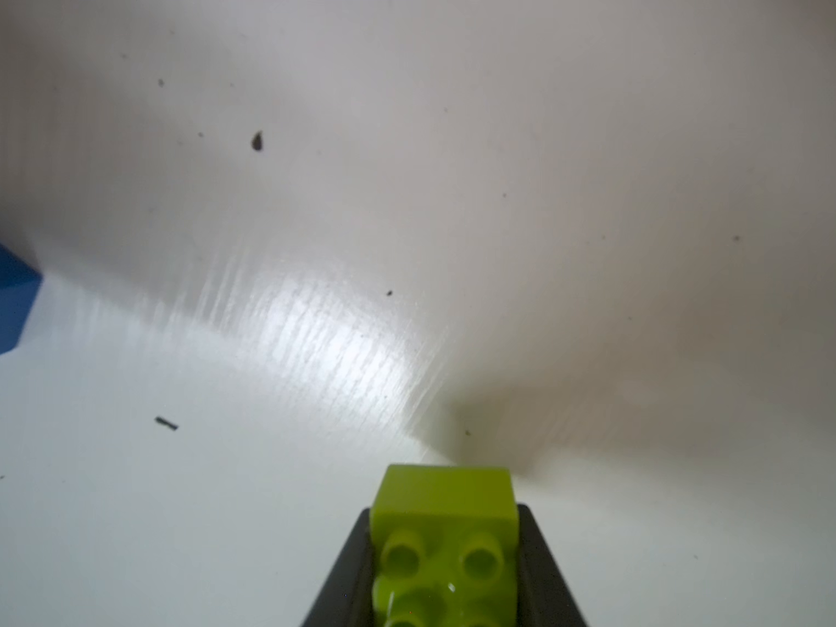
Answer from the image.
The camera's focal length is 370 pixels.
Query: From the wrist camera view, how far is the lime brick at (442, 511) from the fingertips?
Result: 0.023 metres
